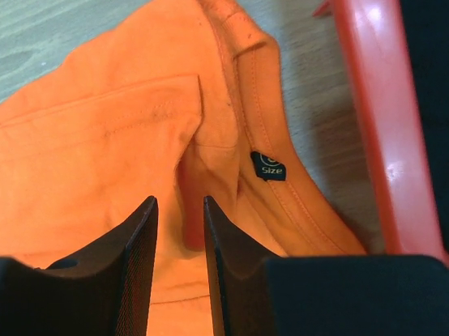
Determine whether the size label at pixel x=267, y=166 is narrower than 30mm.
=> Yes.
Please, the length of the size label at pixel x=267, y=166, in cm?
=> My estimate is 1.9cm.
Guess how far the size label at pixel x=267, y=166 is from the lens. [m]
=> 0.168m.
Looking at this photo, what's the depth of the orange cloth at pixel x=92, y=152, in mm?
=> Looks like 175mm.
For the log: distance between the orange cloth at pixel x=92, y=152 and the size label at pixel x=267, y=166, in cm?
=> Around 9.5cm.
